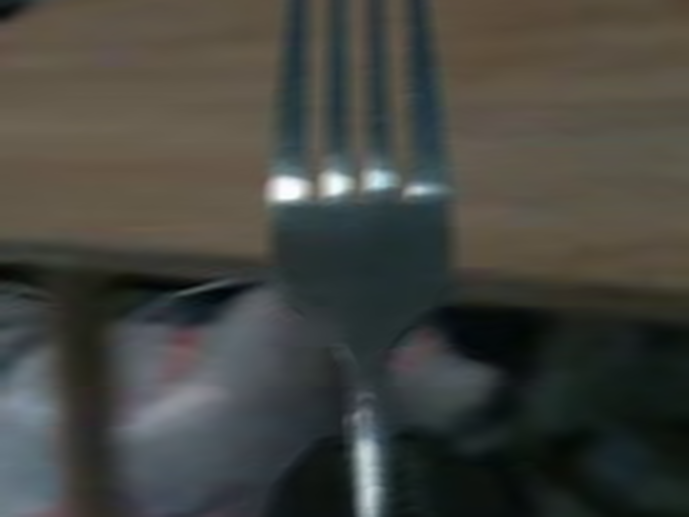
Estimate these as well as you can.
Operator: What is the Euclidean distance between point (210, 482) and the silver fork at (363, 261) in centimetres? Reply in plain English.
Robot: Best guess: 95.8 cm.
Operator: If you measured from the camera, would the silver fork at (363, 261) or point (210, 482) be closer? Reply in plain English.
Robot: The silver fork at (363, 261) is closest.
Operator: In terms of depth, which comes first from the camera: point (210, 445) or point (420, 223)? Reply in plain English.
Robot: Point (420, 223) is nearer the lens.
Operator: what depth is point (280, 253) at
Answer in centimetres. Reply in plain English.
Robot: Roughly 12.0 cm from the viewpoint.
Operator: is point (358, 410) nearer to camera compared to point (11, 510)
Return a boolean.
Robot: True
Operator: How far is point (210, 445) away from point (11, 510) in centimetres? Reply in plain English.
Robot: Straight line: 23.3 cm.
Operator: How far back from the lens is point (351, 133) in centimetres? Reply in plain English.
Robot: 13.1 cm or so.
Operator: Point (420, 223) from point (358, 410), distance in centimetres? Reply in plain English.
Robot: Approximately 2.8 cm.
